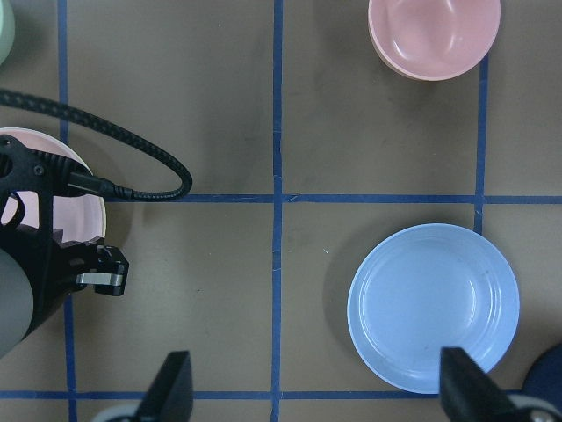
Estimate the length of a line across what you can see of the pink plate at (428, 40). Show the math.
True span ≈ 12.5 cm
Edges: (372, 40), (493, 40)
Apparent span = 493 - 372 = 121 px
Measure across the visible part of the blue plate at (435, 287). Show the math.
True span ≈ 19.7 cm
Edges: (353, 339), (512, 272)
Apparent span = sqrt((512 - 353)^2 + (339 - 272)^2) = 173 px
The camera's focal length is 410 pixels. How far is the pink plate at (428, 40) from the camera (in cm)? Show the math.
Depth = focal length * true span / apparent span = 410 * 12.5 / 121 = 42.4 cm
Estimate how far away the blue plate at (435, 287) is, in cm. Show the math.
Depth = focal length * true span / apparent span = 410 * 19.7 / 173 = 46.7 cm
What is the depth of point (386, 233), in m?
0.483
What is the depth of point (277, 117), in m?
0.471
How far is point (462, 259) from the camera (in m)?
0.480
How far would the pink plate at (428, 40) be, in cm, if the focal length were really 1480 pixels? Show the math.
Depth = focal length * true span / apparent span = 1480 * 12.5 / 121 = 152.9 cm
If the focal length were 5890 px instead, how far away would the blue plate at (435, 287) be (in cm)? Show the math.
Depth = focal length * true span / apparent span = 5890 * 19.7 / 173 = 670.7 cm
